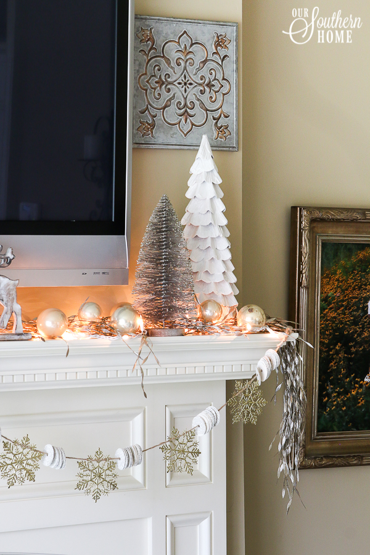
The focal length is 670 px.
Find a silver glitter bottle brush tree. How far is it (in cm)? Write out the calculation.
Location: (164, 275)
Edges: (163, 195), (164, 334)
Size in the image = sqrt((164 - 163)**2 + (334 - 195)**2) = 139 px
Physical size ~ 30.4 cm
Depth = focal length * physical size / size in the image = 670 * 30.4 / 139 = 146.5 cm
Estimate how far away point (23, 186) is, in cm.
147.5
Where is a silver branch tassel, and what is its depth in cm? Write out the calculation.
Location: (290, 420)
Edges: (287, 512), (291, 341)
Size in the image = sqrt((291 - 287)**2 + (512 - 341)**2) = 171 px
Physical size ~ 39.4 cm
Depth = focal length * physical size / size in the image = 670 * 39.4 / 171 = 154.4 cm
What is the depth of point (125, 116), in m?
1.498
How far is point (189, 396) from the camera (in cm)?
157.0
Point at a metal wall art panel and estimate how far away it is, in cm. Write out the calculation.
Location: (184, 83)
Edges: (180, 19), (189, 147)
Size in the image = sqrt((189 - 180)**2 + (147 - 19)**2) = 128 px
Physical size ~ 31.0 cm
Depth = focal length * physical size / size in the image = 670 * 31.0 / 128 = 162.3 cm
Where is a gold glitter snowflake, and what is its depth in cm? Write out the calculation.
Location: (97, 475)
Edges: (95, 502), (98, 449)
Size in the image = sqrt((98 - 95)**2 + (502 - 449)**2) = 53 px
Physical size ~ 11.7 cm
Depth = focal length * physical size / size in the image = 670 * 11.7 / 53 = 147.9 cm
